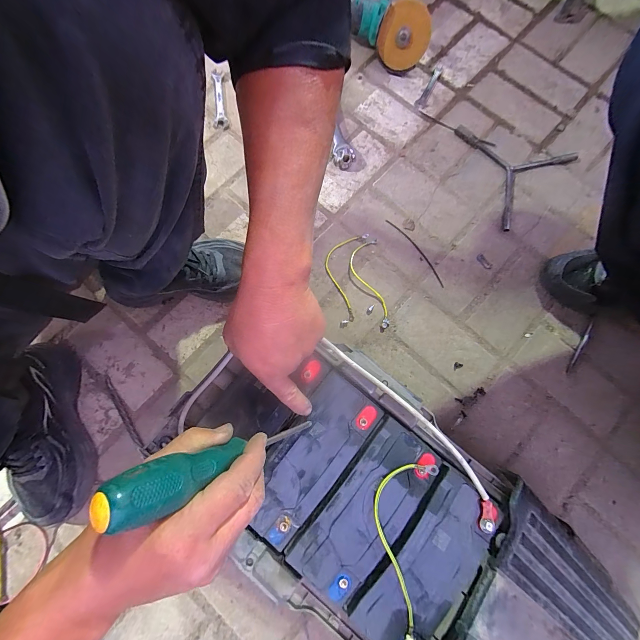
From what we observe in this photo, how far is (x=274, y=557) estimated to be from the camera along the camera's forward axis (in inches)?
11.55

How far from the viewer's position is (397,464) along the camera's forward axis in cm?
30.1

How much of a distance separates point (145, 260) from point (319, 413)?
248mm

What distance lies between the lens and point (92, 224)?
0.523ft

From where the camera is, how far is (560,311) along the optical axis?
512mm

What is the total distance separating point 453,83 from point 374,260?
0.430 m

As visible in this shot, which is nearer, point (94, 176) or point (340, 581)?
point (94, 176)

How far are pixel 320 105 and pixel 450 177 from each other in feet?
1.537

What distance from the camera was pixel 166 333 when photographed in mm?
512

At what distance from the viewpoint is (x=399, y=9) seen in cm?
53.1

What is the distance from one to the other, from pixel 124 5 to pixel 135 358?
496 mm

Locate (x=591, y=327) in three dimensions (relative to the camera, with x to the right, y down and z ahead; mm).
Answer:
(468, 14, 502)

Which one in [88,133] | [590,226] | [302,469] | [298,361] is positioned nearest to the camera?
[88,133]

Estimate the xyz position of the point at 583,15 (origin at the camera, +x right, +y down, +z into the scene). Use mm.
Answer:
(555, -642, 613)

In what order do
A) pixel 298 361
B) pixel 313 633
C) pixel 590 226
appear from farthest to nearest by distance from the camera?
pixel 590 226
pixel 313 633
pixel 298 361

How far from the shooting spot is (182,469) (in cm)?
16.8

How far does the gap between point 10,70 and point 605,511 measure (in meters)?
0.755

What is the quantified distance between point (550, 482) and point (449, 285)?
351 millimetres

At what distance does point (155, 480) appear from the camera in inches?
6.12

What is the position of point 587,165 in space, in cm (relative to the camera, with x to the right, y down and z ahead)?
(52.1, -30.1, 56.7)

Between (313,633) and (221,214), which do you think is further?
(221,214)

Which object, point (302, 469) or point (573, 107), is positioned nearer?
point (302, 469)

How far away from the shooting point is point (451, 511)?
0.958 ft
